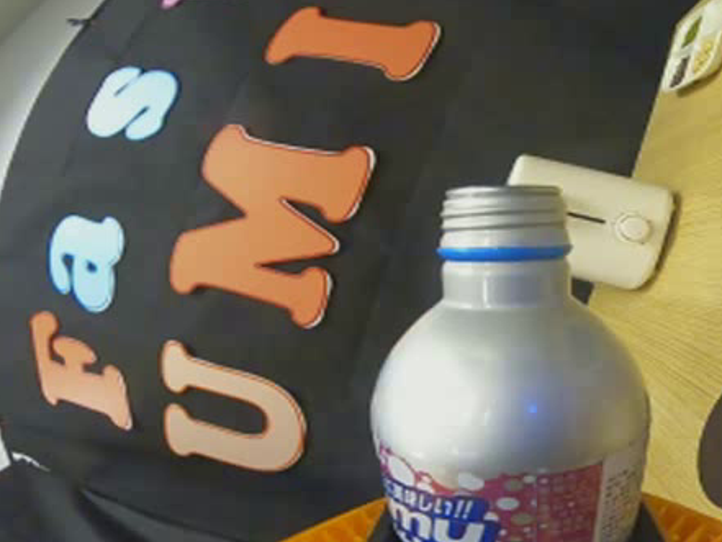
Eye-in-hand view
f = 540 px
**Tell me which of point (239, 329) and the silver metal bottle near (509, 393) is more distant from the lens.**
Point (239, 329), it's more distant.

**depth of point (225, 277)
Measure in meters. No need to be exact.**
0.88 m from the camera.

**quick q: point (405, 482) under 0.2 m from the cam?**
yes

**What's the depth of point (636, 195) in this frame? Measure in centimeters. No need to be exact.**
About 42 cm.

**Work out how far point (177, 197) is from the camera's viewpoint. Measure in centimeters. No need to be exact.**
Maybe 87 cm.

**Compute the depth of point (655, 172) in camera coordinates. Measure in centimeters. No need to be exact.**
Roughly 48 cm from the viewpoint.

